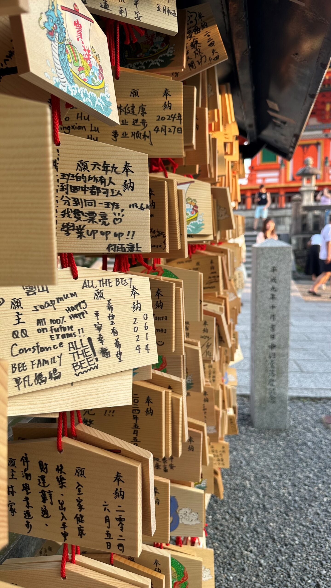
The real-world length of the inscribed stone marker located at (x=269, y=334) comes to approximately 149 centimeters.
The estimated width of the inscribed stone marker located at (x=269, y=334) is 28 centimeters.
